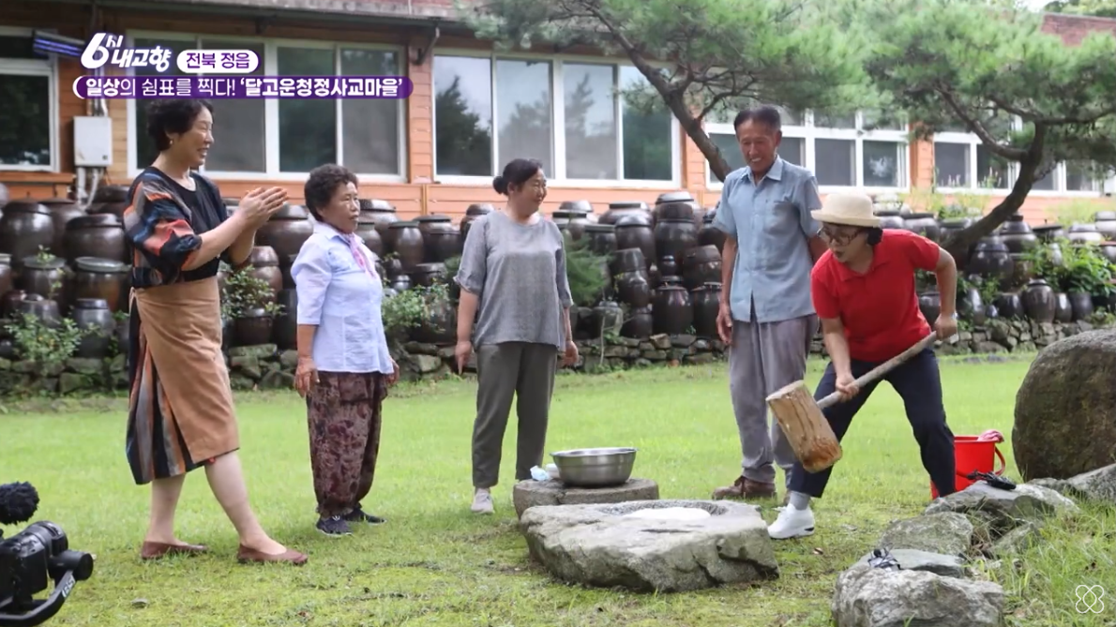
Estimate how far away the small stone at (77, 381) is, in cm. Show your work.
Endpoints: (57, 383), (92, 383)
Actual span ≈ 35.6 cm
Apparent span = 92 - 57 = 35 px
Focal length ≈ 1270 px
Distance from the camera = focal length * actual span / apparent span = 1270 * 35.6 / 35 = 1291.8 cm
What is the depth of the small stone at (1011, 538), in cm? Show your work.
Endpoints: (993, 555), (1039, 525)
Actual span ≈ 19.3 cm
Apparent span = sqrt((1039 - 993)^2 + (555 - 525)^2) = 55 px
Distance from the camera = focal length * actual span / apparent span = 1270 * 19.3 / 55 = 445.7 cm
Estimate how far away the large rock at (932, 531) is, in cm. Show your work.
Endpoints: (887, 527), (972, 535)
Actual span ≈ 30.0 cm
Apparent span = sqrt((972 - 887)^2 + (535 - 527)^2) = 85 px
Distance from the camera = focal length * actual span / apparent span = 1270 * 30.0 / 85 = 448.2 cm
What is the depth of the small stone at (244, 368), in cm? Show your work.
Endpoints: (230, 367), (260, 367)
Actual span ≈ 32.5 cm
Apparent span = 260 - 230 = 30 px
Distance from the camera = focal length * actual span / apparent span = 1270 * 32.5 / 30 = 1375.8 cm
